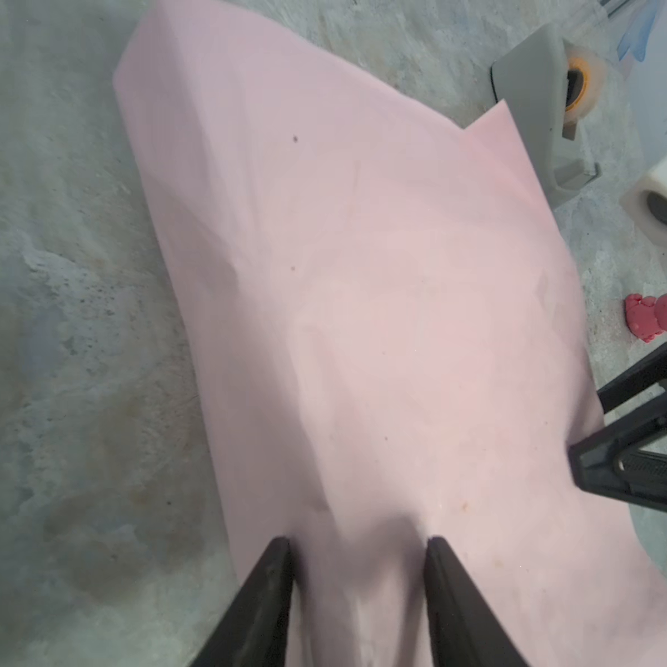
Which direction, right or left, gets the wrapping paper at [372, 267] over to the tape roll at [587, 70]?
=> right
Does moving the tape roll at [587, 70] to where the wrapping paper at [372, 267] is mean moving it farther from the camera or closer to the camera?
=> closer
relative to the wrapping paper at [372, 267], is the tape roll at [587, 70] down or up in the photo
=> up
